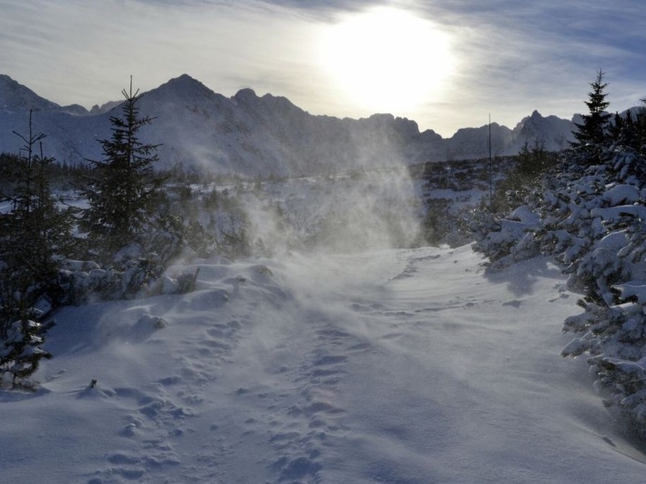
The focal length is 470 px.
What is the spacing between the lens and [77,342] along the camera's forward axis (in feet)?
18.3

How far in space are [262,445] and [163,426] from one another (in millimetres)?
881

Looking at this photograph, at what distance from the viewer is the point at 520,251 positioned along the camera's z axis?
28.9 feet

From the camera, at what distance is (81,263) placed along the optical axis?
7612 mm

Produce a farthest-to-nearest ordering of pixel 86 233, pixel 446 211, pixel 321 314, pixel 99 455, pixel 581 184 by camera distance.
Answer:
1. pixel 446 211
2. pixel 86 233
3. pixel 581 184
4. pixel 321 314
5. pixel 99 455

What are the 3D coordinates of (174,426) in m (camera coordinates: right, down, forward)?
(-1.16, 1.45, 3.77)

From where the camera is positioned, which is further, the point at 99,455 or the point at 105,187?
the point at 105,187

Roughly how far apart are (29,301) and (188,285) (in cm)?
204

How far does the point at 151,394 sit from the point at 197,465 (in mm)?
1219

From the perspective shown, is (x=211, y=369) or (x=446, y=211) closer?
(x=211, y=369)

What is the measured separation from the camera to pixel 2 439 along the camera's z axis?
321 cm

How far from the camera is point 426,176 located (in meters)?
37.0

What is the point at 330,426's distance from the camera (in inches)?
137

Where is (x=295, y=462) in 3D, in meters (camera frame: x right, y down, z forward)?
(-0.17, 1.44, 3.08)

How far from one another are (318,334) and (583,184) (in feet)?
21.2

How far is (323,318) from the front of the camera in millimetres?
6681

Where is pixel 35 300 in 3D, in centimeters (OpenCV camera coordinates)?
(-374, 77, 643)

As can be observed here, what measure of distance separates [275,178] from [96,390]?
35.7 meters

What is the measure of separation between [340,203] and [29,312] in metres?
25.3

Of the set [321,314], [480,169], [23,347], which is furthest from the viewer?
[480,169]

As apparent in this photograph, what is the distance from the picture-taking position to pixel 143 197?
32.4ft

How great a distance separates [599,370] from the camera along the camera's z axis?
355cm

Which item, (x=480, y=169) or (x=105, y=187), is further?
(x=480, y=169)
